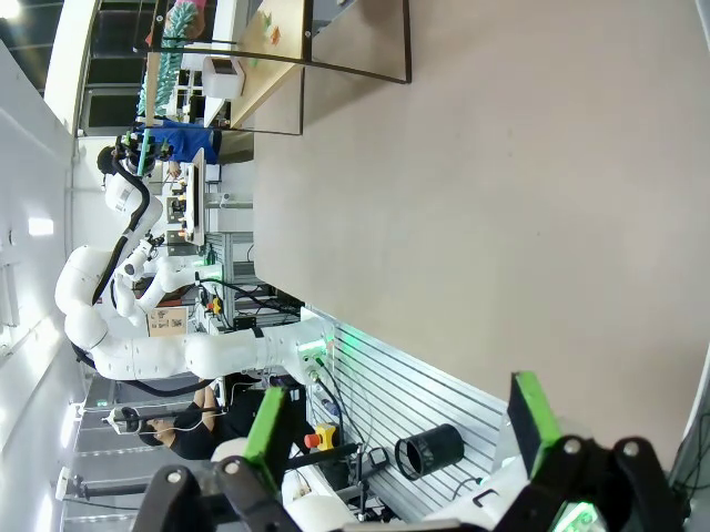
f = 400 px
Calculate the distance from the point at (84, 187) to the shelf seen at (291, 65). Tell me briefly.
Straight line: 5.82 meters.

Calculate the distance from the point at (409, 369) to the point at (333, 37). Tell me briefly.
Straight line: 0.67 meters.

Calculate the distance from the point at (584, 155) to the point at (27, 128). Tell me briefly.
Straight line: 4.38 meters.

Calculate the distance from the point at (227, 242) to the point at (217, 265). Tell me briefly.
Straight line: 0.26 meters.

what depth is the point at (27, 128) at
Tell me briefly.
Approximately 2.82 meters.

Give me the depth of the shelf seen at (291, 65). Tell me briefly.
About 0.45 meters from the camera.

